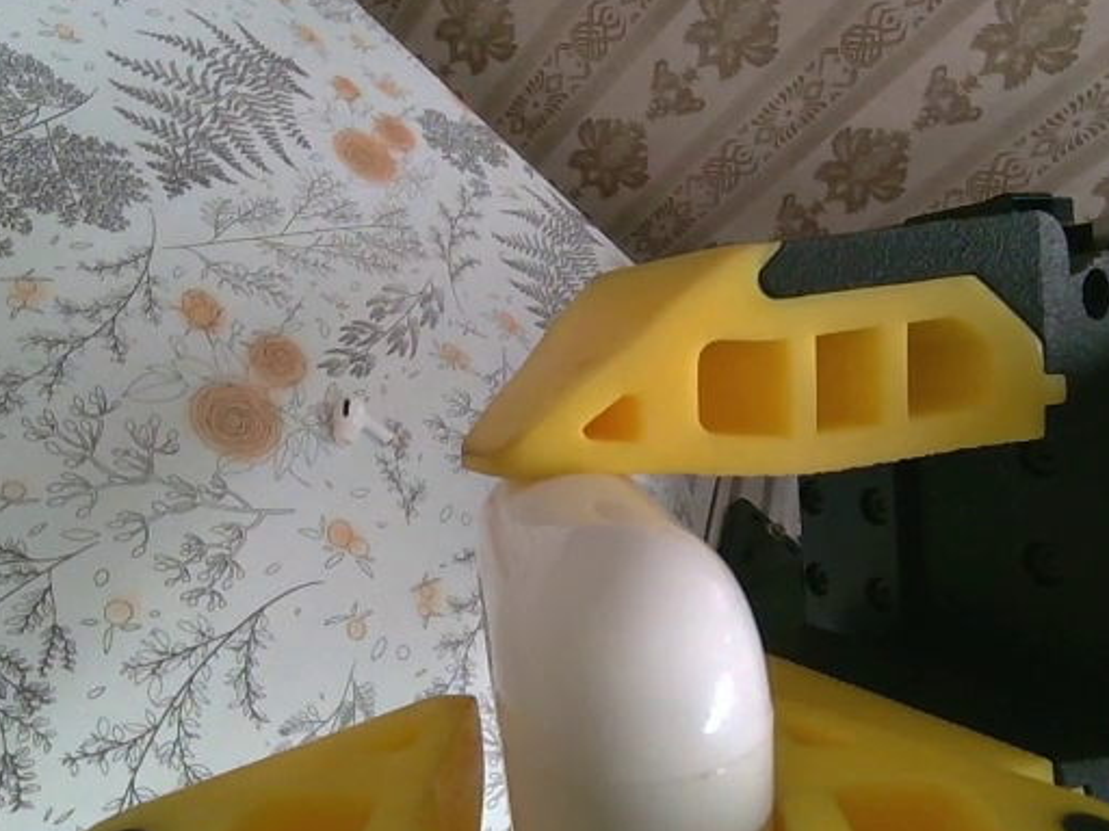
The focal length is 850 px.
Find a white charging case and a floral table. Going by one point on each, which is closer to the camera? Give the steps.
White charging case: at (622, 661), depth ≈ 6.1 cm
Floral table: at (211, 639), depth ≈ 30.5 cm
Depths: 6.1 < 30.5
Closer to the camera: white charging case
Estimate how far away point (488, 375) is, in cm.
47.8
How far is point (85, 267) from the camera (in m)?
0.35
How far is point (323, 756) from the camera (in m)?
0.07
